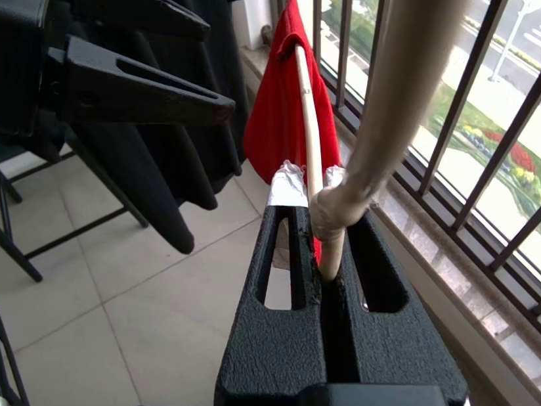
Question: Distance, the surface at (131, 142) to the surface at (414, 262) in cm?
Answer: about 82.6 centimetres

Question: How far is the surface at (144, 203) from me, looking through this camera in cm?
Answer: about 77.1 centimetres

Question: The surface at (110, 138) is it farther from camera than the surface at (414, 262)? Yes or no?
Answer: no

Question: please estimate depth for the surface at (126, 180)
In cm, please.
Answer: about 71.1 centimetres

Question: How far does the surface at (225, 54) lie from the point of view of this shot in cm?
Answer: about 78.2 centimetres

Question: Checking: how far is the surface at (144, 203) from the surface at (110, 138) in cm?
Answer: about 15.8 centimetres

